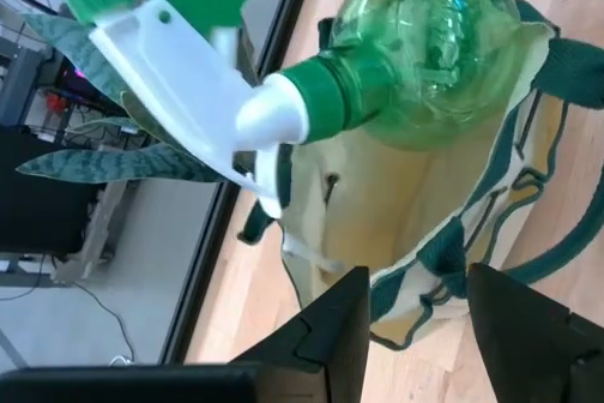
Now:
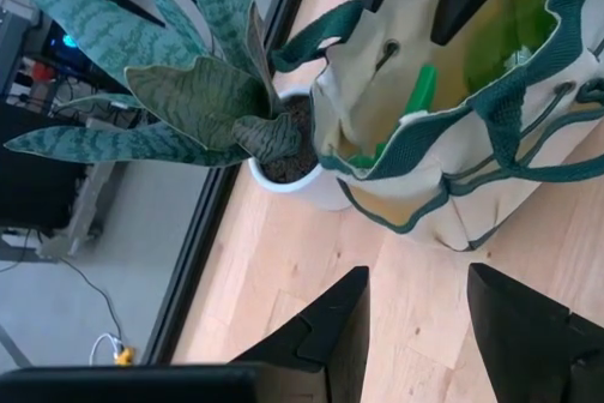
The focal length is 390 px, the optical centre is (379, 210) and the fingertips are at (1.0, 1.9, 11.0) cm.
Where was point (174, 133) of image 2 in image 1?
[174, 153]
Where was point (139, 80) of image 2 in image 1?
[135, 104]
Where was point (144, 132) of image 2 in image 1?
[146, 152]
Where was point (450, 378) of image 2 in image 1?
[448, 380]
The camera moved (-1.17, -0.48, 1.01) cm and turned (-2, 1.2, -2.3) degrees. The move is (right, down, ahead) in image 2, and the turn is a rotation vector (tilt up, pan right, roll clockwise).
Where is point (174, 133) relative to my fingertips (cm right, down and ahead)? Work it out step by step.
In image 1: (174, 153)
Lens distortion: small
Corrected for the turn = (174, 153) rotated by (2, -1.2, 2.3) degrees = (165, 130)
Shift in x = 165 - 174 = -9 px, too small to triangulate
Depth ≈ 25.9 cm
Right of the camera ≈ -13.8 cm
Down from the camera ≈ -5.1 cm
Offset = (right, down, depth) - fingertips = (-13.8, -5.1, 25.9) - (1.0, 1.9, 11.0) = (-14.8, -7.0, 14.9) cm
Between the fingers? no
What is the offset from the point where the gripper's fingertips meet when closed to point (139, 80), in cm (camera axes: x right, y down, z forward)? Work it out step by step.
In image 1: (135, 104)
Lens distortion: small, but the point shifts too little to triangulate reliably
Depth ≈ 14.2 cm
Right of the camera ≈ -8.9 cm
Down from the camera ≈ -4.8 cm
Offset = (right, down, depth) - fingertips = (-8.9, -4.8, 14.2) - (1.0, 1.9, 11.0) = (-9.9, -6.7, 3.2) cm
Between the fingers? no
